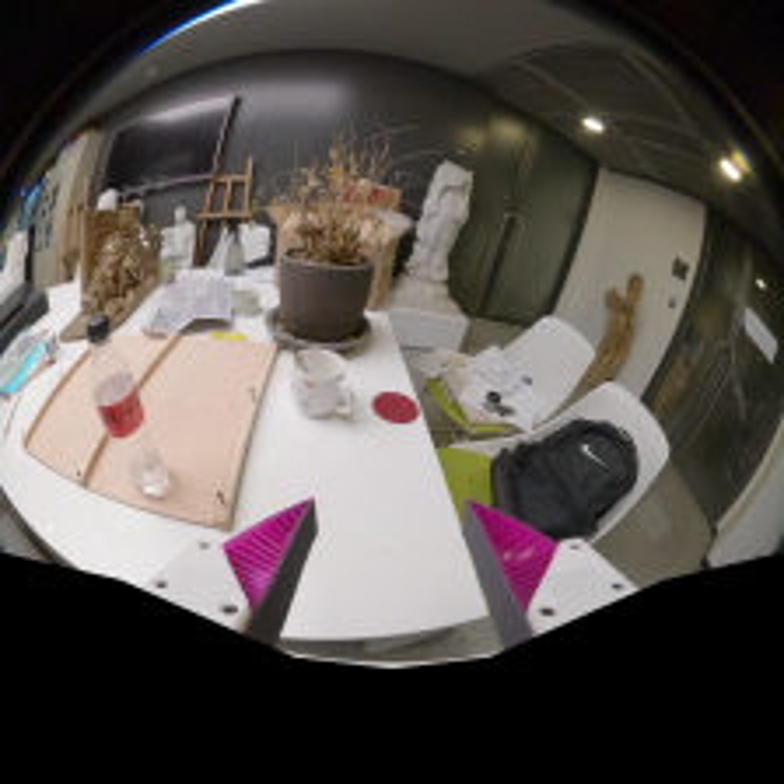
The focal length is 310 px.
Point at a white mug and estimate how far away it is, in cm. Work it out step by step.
Location: (320, 386)
Edges: (292, 383), (344, 383)
Apparent span = 344 - 292 = 52 px
True span ≈ 8.4 cm
Distance = focal length · true span / apparent span = 310 · 8.4 / 52 = 50.1 cm
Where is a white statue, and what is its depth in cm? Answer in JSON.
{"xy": [446, 211], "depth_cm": 200.2}
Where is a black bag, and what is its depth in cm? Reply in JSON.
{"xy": [558, 484], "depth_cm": 71.0}
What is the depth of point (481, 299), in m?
3.337
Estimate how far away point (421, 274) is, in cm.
233.0
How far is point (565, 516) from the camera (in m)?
0.654
